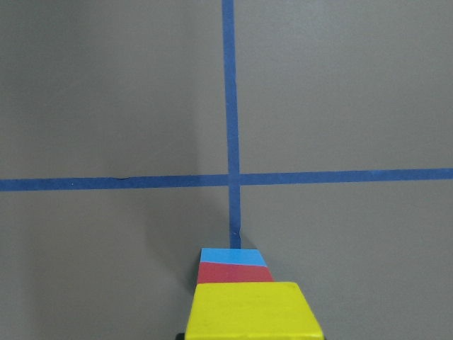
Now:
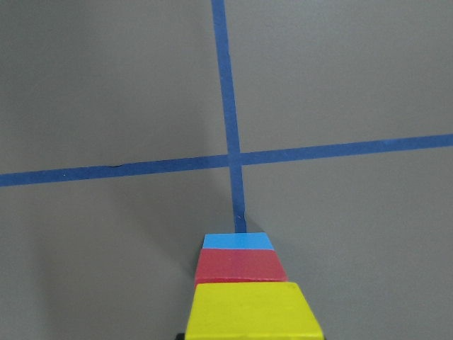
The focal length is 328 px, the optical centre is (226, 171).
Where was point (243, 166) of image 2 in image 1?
[241, 186]
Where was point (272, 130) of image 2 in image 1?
[270, 155]
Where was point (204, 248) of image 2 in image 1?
[201, 261]
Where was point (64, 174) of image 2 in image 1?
[72, 183]
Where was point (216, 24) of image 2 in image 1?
[225, 55]
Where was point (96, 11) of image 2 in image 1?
[115, 34]
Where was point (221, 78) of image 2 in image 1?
[226, 104]
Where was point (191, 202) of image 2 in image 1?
[191, 217]
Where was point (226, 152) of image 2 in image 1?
[227, 172]
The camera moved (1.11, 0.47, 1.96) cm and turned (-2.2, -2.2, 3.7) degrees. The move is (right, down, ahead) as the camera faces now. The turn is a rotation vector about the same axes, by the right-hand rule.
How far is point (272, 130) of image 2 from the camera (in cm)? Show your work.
Match in image 1: (270, 155)
Lens distortion: small
Corrected for the turn = (270, 155) rotated by (2.2, 2.2, -3.7) degrees = (281, 139)
Shift in x = 281 - 272 = 9 px, too small to triangulate
Depth by eye ≈ 26.6 cm
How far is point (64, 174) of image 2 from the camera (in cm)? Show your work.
Match in image 1: (72, 183)
Lens distortion: small
Corrected for the turn = (72, 183) rotated by (2.2, 2.2, -3.7) degrees = (88, 180)
Shift in x = 88 - 64 = 24 px
Pixels from centre = 88 - 226 = -138 px
Depth = (focal length * move right - pixels from centre * move ahead) / shift = (328 * 1.11 - (-138) * 1.96) / 24 = (364.08 - (-270.48)) / 24 = 634.56 / 24 = 26.4 cm
